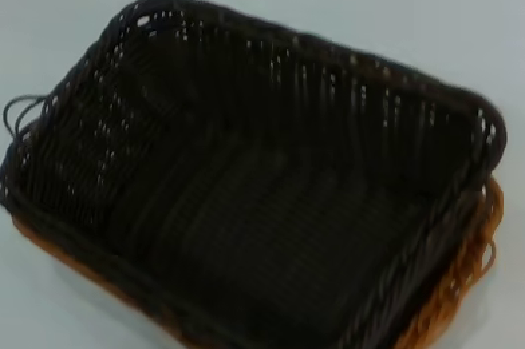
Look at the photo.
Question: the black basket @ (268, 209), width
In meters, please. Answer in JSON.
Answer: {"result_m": 0.209}

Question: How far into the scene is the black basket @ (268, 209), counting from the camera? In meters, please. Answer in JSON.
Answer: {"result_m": 0.619}

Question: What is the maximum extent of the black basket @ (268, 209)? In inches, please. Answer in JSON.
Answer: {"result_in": 11.7}

